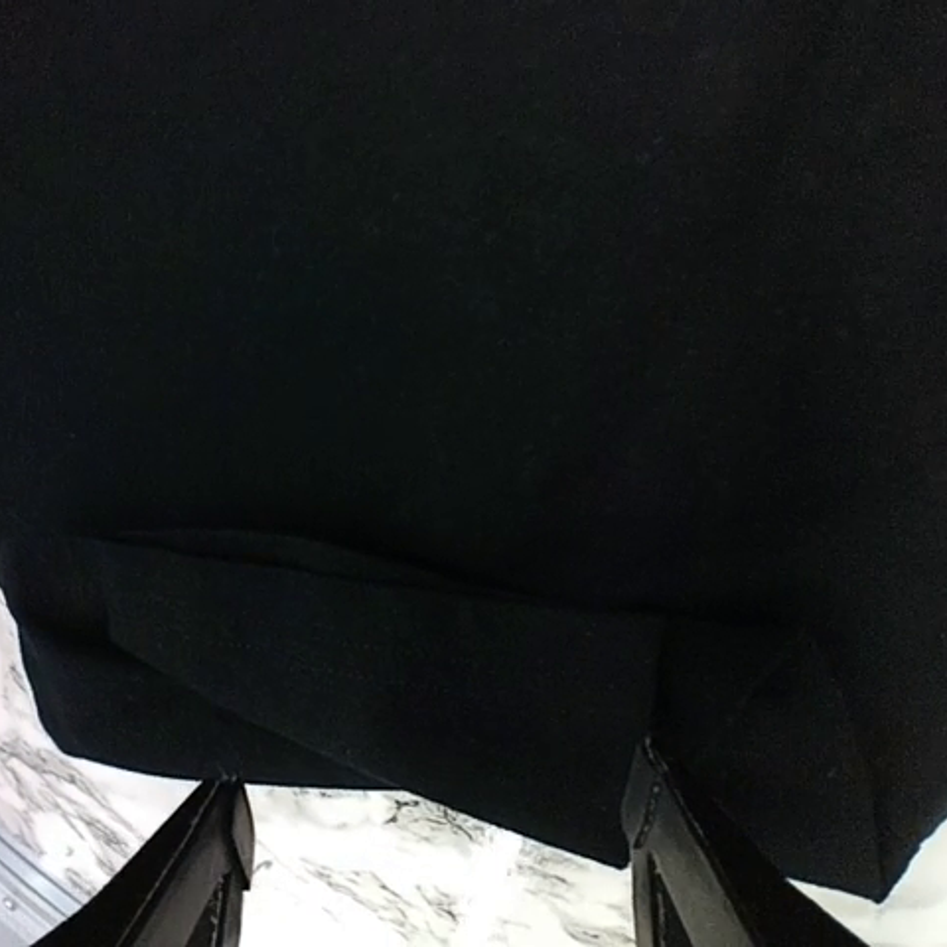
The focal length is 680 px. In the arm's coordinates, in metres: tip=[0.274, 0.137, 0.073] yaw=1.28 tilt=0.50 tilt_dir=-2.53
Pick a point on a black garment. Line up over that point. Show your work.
Black garment: pixel (367, 369)
Spot straight below the gripper: (510, 682)
Error right in the image ≈ -0.037 m
Error up in the image ≈ 0.065 m
Image right, in the arm's axes = (cos(yaw), sin(yaw)) = (cos(1.28), sin(1.28)) = (0.287, 0.958)
Image up, in the arm's axes = (-sin(yaw), cos(yaw)) = (-0.958, 0.287)
Move = error right × image right + error up × image up = -0.037 × (0.287, 0.958) + 0.065 × (-0.958, 0.287) = (-0.073, -0.017) m
Target = tip + move = (0.274, 0.137) + (-0.073, -0.017) = (0.201, 0.120) m
Length of the move = √((-0.073)² + (-0.017)²) = 0.075 m
Lined up before the move (within 0.02 m)? 0.075 ≥ 0.02, so no
